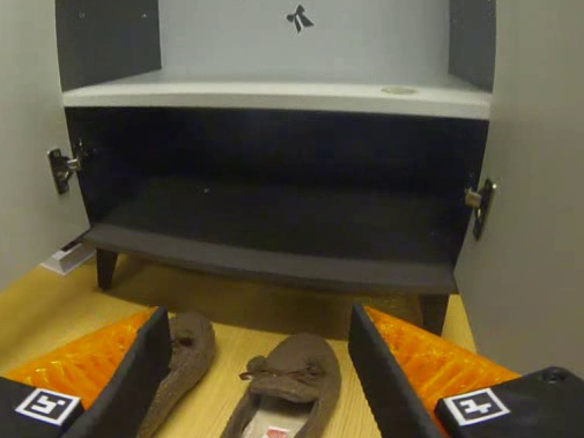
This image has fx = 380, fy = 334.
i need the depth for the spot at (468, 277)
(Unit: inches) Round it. Roughly 13 in
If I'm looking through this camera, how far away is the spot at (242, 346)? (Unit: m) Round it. Roughly 0.42 m
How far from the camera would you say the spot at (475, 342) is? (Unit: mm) Roughly 286 mm
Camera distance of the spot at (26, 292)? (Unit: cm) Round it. Roughly 46 cm
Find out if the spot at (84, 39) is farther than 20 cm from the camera Yes
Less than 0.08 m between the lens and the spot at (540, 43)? No
